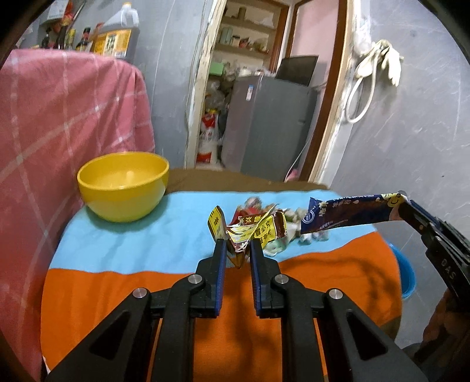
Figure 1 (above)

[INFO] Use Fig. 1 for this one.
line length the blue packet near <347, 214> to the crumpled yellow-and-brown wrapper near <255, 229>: 3.5 in
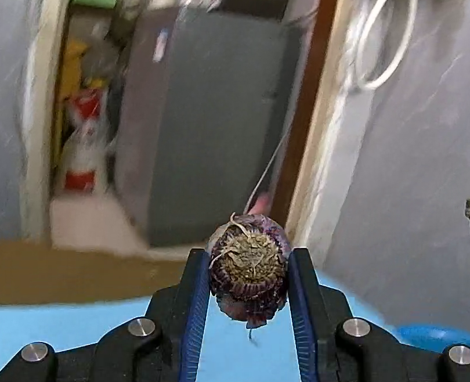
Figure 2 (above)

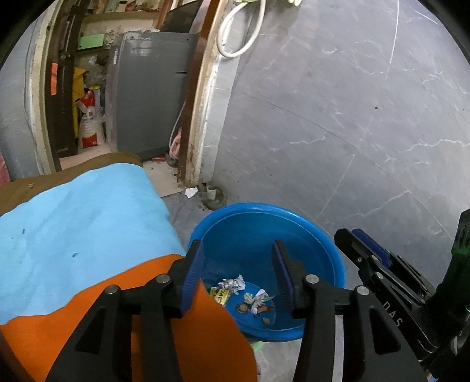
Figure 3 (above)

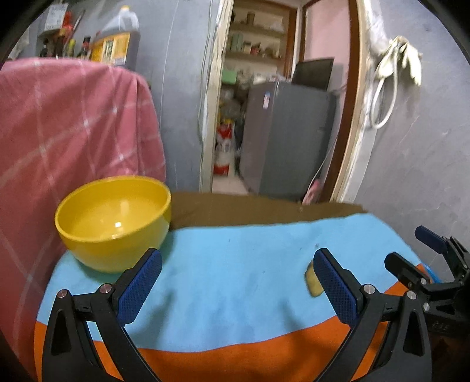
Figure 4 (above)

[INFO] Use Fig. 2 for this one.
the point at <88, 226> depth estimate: 50.9 in
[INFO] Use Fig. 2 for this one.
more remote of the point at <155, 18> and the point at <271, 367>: The point at <155, 18>
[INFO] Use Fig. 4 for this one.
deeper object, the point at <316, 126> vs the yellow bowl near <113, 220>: The point at <316, 126>
